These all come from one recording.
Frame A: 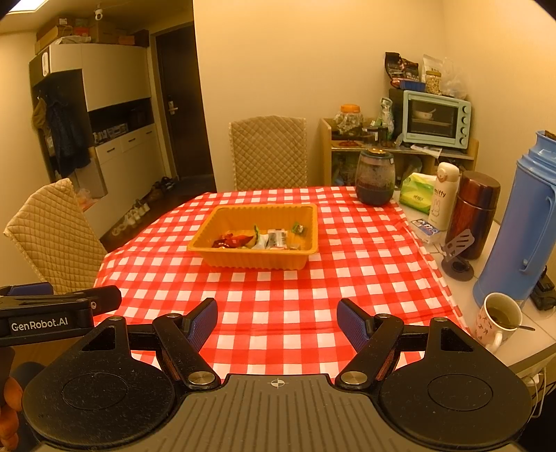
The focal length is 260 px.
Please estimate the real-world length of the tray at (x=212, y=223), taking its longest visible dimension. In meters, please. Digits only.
0.279
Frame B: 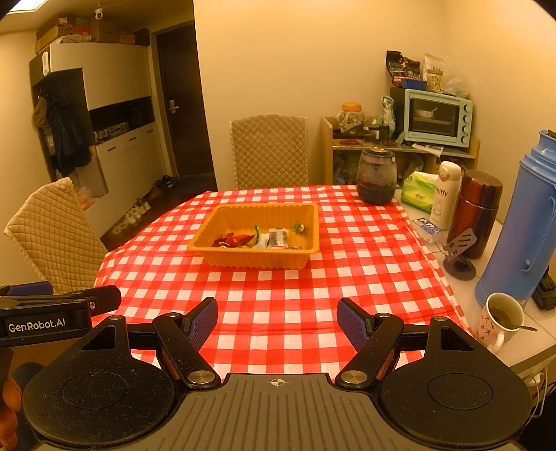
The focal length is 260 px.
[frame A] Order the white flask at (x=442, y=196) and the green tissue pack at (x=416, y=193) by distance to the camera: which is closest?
white flask
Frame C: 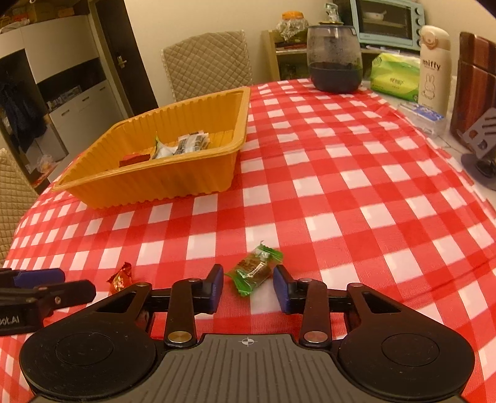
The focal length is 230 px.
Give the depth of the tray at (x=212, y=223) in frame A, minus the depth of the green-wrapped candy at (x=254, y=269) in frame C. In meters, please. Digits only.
0.489
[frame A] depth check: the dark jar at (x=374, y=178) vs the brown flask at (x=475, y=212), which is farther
dark jar
